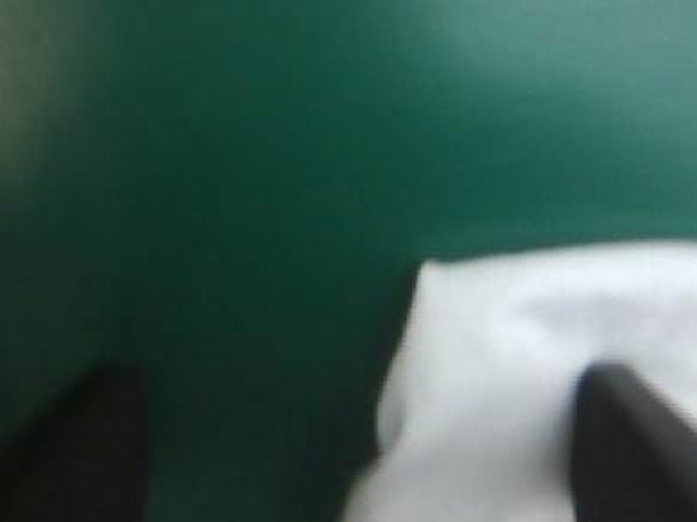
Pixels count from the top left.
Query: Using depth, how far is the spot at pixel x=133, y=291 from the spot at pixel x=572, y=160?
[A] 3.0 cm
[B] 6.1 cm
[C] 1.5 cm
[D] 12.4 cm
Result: [B]
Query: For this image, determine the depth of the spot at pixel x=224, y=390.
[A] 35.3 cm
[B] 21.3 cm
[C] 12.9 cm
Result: [C]
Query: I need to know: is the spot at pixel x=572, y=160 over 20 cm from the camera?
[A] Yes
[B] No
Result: [B]
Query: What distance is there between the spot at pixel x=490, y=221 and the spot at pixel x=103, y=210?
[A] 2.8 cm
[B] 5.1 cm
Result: [B]
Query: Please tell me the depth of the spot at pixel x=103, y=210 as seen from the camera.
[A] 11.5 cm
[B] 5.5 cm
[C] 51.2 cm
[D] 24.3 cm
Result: [A]
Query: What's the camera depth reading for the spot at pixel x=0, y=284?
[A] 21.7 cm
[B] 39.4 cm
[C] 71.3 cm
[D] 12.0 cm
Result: [D]
